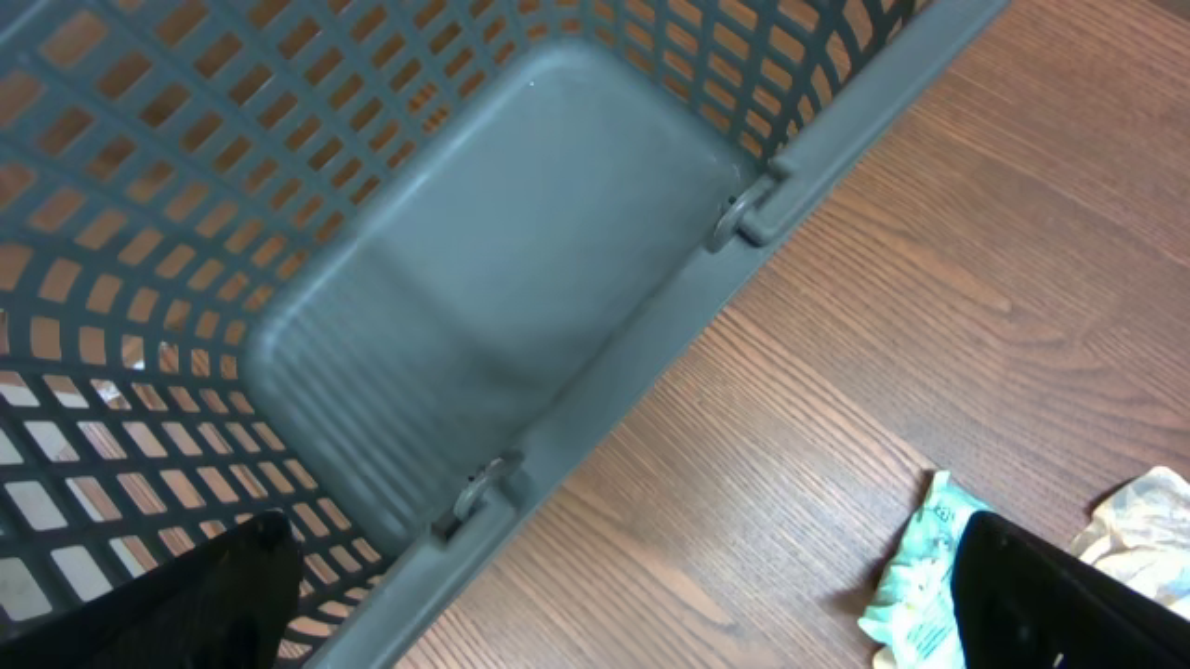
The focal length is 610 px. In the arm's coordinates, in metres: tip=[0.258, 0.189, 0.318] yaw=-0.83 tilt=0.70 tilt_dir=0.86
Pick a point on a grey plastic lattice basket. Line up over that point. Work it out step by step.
Grey plastic lattice basket: at (391, 220)
Spot straight below the gripper: (644, 500)
Offset right in the picture ≈ -0.186 m
Offset up in the picture ≈ 0.200 m
Picture right, in the arm's axes = (cos(yaw), sin(yaw)) = (cos(-0.83), sin(-0.83)) = (0.675, -0.738)
Picture up, in the arm's axes = (-sin(yaw), cos(yaw)) = (0.738, 0.675)
Move = offset right × picture right + offset up × picture up = -0.186 × (0.675, -0.738) + 0.200 × (0.738, 0.675) = (0.022, 0.272) m
Target = tip + move = (0.258, 0.189) + (0.022, 0.272) = (0.280, 0.461) m
Distance to move = √(0.022² + 0.272²) = 0.273 m
Lined up before moving (within 0.02 m)? 0.273 ≥ 0.02, so no
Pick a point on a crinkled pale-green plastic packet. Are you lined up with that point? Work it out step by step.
Crinkled pale-green plastic packet: at (906, 621)
Spot straight below the gripper: (644, 500)
Offset right in the picture ≈ 0.149 m
Offset up in the picture ≈ -0.066 m
Picture right, in the arm's axes = (cos(yaw), sin(yaw)) = (cos(-0.83), sin(-0.83)) = (0.675, -0.738)
Picture up, in the arm's axes = (-sin(yaw), cos(yaw)) = (0.738, 0.675)
Move = offset right × picture right + offset up × picture up = 0.149 × (0.675, -0.738) + (-0.066) × (0.738, 0.675) = (0.052, -0.155) m
Target = tip + move = (0.258, 0.189) + (0.052, -0.155) = (0.310, 0.034) m
Distance to move = √(0.052² + (-0.155)²) = 0.163 m
Lined up (within 0.02 m)? 0.163 ≥ 0.02, so no
